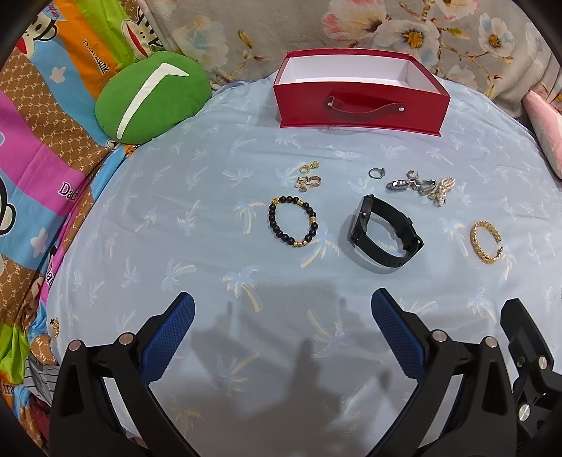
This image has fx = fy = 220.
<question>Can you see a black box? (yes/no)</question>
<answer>no</answer>
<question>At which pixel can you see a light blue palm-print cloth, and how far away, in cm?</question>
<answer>[211, 246], 25.0 cm</answer>
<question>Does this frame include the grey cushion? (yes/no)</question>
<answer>no</answer>
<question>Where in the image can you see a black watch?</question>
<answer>[385, 234]</answer>
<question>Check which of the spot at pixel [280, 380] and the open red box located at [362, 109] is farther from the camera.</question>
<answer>the open red box located at [362, 109]</answer>
